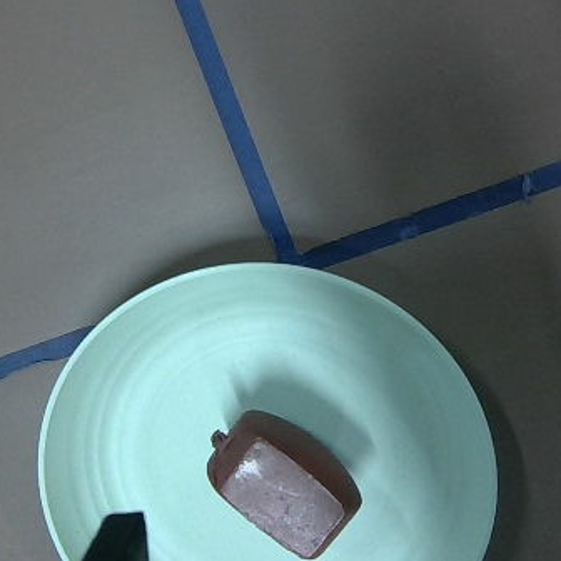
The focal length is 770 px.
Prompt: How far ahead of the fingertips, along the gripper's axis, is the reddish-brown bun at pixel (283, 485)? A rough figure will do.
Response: approx. 6in

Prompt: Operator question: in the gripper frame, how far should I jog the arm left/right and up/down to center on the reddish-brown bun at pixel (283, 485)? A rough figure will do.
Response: 1in to the left / 2in down

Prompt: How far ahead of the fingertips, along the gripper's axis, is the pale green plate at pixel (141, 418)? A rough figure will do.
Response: approx. 7in

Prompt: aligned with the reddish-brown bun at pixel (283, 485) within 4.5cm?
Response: no

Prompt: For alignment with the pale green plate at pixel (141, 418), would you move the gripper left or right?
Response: left

